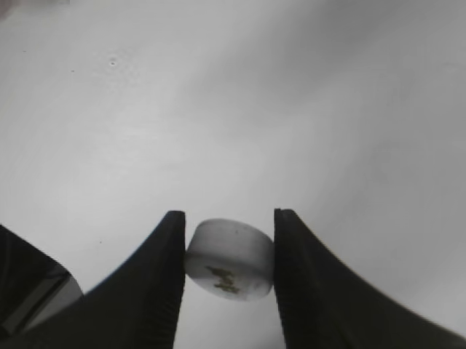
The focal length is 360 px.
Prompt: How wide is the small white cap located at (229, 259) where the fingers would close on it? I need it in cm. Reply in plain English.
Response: The width of the small white cap located at (229, 259) is 2.7 cm.

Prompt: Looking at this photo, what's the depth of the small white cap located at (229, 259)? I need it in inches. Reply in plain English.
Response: The small white cap located at (229, 259) sits 4.0 in from the camera.

